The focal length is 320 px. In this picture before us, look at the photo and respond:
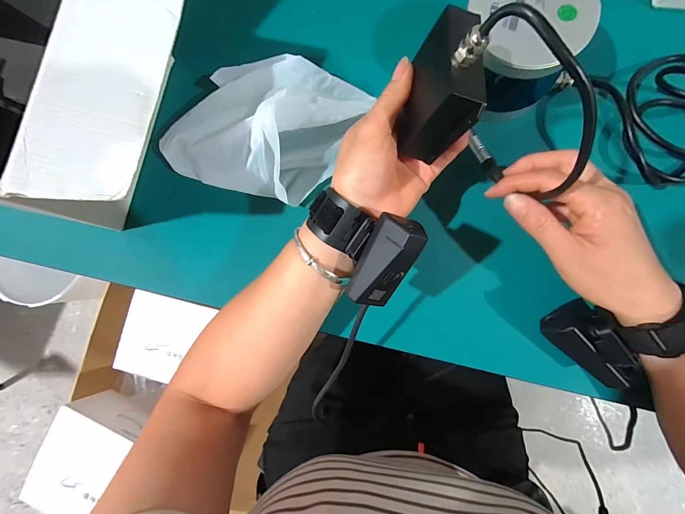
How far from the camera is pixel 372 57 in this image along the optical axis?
0.342 m

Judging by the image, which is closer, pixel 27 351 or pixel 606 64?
pixel 606 64

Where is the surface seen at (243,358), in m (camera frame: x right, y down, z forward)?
(-0.080, 0.082, 0.261)

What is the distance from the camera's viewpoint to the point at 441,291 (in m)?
0.311

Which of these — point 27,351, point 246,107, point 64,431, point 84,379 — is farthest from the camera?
point 27,351

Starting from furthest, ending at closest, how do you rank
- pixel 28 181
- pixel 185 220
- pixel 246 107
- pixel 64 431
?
pixel 64 431 → pixel 185 220 → pixel 246 107 → pixel 28 181

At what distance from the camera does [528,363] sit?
0.302 meters

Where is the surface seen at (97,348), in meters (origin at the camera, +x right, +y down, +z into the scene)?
(-0.655, 0.246, 0.861)

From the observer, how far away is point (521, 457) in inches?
17.21

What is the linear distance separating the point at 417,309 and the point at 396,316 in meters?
0.021

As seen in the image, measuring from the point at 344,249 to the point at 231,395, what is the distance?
0.153 metres

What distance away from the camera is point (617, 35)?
12.91 inches

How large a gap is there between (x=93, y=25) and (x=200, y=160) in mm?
116

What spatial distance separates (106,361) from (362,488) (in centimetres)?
94.7

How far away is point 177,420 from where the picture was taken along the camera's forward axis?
9.68 inches

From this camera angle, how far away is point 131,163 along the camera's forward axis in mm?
231

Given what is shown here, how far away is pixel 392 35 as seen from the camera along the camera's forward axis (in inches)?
13.48

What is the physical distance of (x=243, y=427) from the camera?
288mm

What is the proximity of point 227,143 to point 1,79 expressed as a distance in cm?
18.1

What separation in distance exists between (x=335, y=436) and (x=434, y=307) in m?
0.231

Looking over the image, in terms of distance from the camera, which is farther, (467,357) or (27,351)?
(27,351)

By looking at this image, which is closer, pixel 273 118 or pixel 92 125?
pixel 92 125

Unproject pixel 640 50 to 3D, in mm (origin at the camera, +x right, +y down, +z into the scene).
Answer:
(298, -207, 322)
